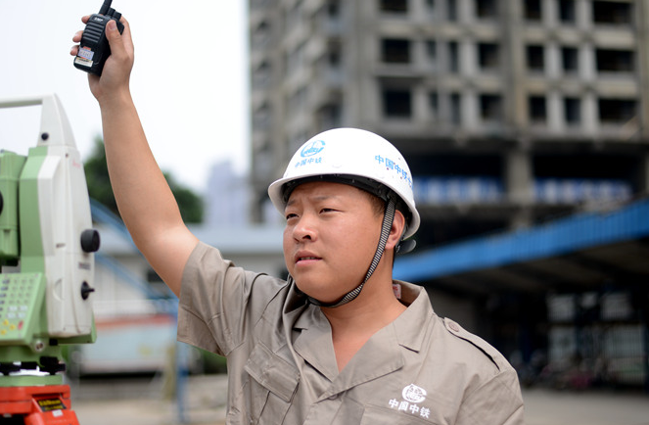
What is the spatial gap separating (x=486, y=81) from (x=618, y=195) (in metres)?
9.62

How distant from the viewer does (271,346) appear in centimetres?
210

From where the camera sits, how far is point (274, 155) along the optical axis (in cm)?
5415

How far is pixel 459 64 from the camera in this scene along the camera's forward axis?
43090 millimetres

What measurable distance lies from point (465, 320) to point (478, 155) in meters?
21.0

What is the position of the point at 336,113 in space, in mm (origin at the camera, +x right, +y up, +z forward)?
(639, 5400, 44370)

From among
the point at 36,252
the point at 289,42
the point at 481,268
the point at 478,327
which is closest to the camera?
the point at 36,252

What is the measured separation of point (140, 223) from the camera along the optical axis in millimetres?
2220

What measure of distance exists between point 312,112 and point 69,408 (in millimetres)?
43183

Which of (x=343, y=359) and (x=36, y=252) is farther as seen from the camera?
(x=36, y=252)

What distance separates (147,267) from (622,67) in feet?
91.8

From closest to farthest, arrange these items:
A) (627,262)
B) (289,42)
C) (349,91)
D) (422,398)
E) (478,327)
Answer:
(422,398), (627,262), (478,327), (349,91), (289,42)

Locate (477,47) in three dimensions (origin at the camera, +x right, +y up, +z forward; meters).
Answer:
(8.19, 8.85, 43.76)

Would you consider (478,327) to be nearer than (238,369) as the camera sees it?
No

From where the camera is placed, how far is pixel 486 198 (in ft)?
142

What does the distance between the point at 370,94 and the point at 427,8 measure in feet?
18.4

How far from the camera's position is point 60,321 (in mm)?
2831

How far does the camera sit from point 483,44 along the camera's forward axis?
44064 millimetres

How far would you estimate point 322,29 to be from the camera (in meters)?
43.8

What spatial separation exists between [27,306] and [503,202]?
41193 mm

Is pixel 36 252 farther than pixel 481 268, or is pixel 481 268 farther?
pixel 481 268

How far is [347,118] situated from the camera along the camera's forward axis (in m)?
42.5

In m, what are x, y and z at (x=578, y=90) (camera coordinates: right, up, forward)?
(13.50, 6.49, 43.51)
